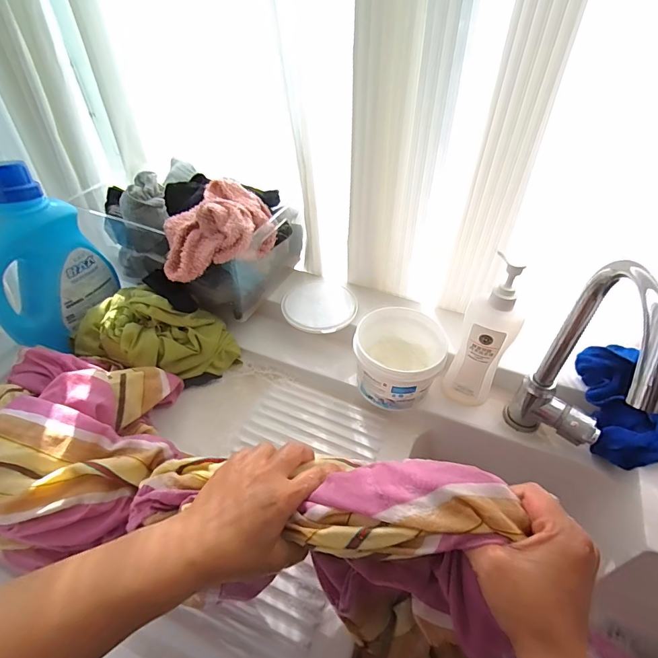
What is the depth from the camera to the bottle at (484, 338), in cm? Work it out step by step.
Edge pixels: (520, 265), (453, 400)
True size across the line of sight ≈ 19.6 cm
Apparent size = √((520 - 453)² + (400 - 265)²) = 151 px
Focal length ≈ 410 px
Depth = focal length × true size / apparent size = 410 × 19.6 / 151 = 53.2 cm
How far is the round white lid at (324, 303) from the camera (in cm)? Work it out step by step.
Edge pixels: (280, 307), (358, 307)
True size across the line of sight ≈ 13.0 cm
Apparent size = 358 - 280 = 78 px
Depth = focal length × true size / apparent size = 410 × 13.0 / 78 = 68.3 cm
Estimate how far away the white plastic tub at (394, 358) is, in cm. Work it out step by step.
Edge pixels: (399, 307), (399, 410)
True size across the line of sight ≈ 15.1 cm
Apparent size = 410 - 307 = 103 px
Depth = focal length × true size / apparent size = 410 × 15.1 / 103 = 60.1 cm
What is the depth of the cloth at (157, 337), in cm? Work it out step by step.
Edge pixels: (84, 315), (240, 357)
True size across the line of sight ≈ 24.6 cm
Apparent size = √((240 - 84)² + (357 - 315)²) = 162 px
Depth = focal length × true size / apparent size = 410 × 24.6 / 162 = 62.3 cm
